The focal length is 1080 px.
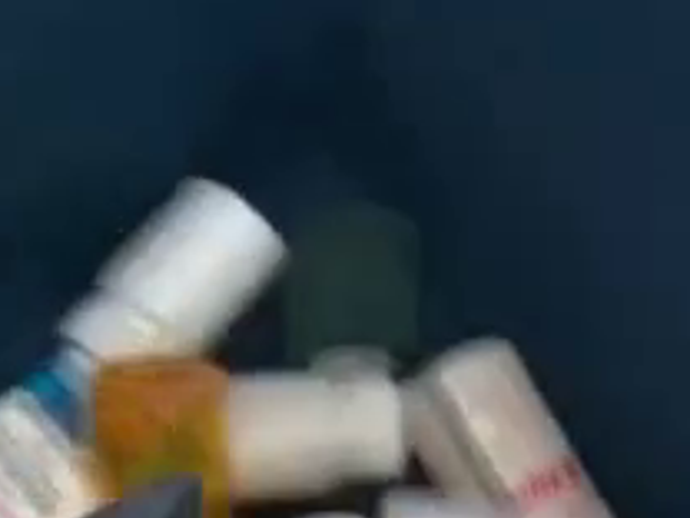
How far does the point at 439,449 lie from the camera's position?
35.1 cm

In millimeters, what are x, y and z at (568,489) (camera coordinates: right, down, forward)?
(74, 76, 345)

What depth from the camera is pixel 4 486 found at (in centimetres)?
32.3

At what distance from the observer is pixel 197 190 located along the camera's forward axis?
37.4 centimetres

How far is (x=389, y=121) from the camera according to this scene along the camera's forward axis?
1.247 feet

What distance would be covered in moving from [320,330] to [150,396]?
81 mm

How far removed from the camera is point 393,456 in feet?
1.169

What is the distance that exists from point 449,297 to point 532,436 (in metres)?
0.066

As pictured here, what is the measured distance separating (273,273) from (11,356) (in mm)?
93

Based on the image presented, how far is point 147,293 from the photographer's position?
0.367 meters

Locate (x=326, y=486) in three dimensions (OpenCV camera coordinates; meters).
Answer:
(-0.005, 0.075, 0.352)

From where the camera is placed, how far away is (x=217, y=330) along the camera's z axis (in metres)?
0.382

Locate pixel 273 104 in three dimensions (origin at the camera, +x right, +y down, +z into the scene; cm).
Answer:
(-2.2, -4.9, 36.0)

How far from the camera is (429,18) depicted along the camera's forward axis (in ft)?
1.124

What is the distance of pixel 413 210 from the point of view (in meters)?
0.391

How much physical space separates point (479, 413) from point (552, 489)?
3.4 centimetres
